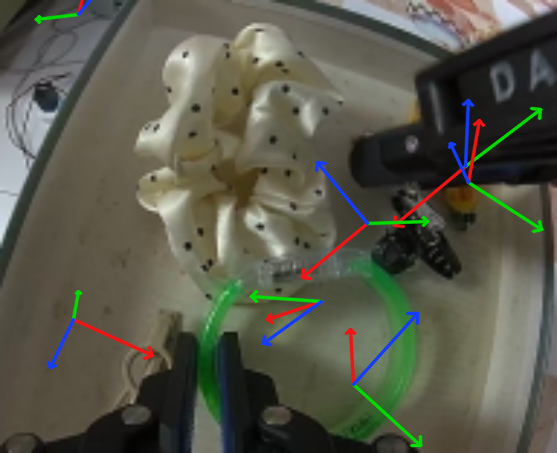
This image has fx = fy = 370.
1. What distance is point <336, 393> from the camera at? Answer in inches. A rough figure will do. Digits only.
5
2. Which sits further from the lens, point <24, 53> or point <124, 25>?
point <24, 53>
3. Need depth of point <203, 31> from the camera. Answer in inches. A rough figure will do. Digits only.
7
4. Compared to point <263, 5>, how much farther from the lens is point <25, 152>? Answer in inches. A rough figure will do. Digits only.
21
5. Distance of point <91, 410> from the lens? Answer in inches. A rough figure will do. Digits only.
4
